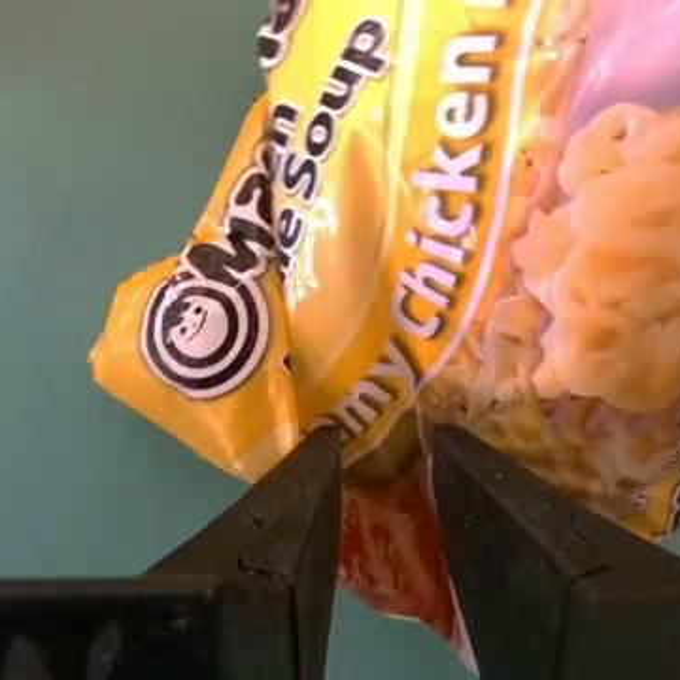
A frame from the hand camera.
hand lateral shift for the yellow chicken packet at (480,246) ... Right 0.4 in.
